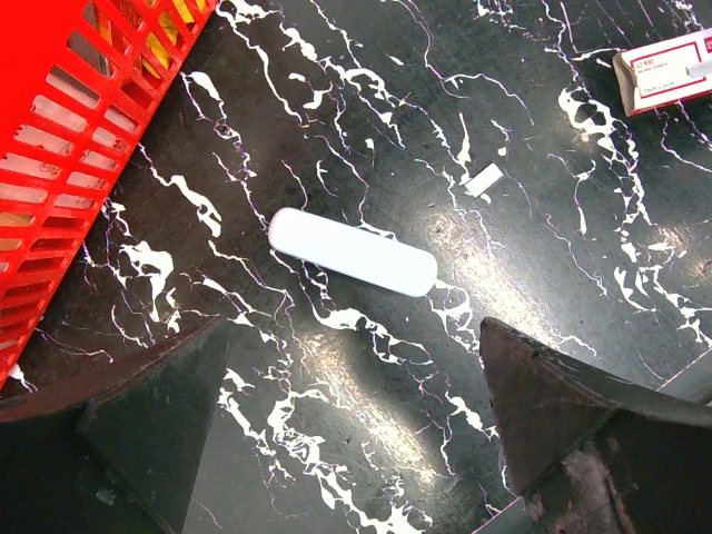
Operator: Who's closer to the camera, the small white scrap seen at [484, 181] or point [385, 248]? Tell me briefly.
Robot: Closer: point [385, 248]
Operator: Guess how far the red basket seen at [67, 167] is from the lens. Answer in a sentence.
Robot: It's about 23.5 cm away.
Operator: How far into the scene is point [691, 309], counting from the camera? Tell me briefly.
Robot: Looks like 29.5 cm.
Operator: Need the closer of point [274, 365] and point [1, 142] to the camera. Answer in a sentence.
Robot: Point [1, 142] is nearer the lens.
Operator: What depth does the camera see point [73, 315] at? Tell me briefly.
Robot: 30.6 cm or so.
